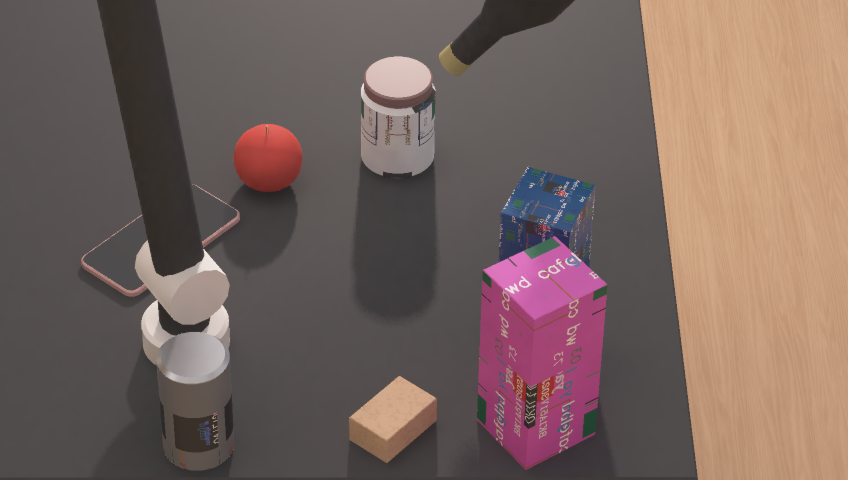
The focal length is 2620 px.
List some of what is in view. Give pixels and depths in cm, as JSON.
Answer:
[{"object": "jar", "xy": [397, 117], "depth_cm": 266.5}]

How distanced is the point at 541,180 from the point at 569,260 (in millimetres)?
112

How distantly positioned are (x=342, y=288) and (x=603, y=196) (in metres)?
0.302

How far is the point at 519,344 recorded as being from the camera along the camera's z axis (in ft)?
7.670

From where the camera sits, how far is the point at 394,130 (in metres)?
2.677

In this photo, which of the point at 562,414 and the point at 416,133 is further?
the point at 416,133

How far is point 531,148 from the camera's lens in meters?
2.766

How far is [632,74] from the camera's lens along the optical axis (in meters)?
2.861

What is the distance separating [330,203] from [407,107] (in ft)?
0.427

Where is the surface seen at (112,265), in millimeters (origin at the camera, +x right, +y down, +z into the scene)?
(-310, 25, 2612)

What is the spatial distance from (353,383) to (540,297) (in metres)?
0.270

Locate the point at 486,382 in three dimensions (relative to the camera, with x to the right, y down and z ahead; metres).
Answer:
(0.058, 0.132, 2.424)

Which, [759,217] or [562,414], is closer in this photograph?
[562,414]

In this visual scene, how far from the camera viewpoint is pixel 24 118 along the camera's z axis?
9.160 ft

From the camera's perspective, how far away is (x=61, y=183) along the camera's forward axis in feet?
8.908

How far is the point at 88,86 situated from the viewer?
2.833 meters

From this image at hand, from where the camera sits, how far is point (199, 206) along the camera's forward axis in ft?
8.790

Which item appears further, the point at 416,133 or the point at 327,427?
the point at 416,133
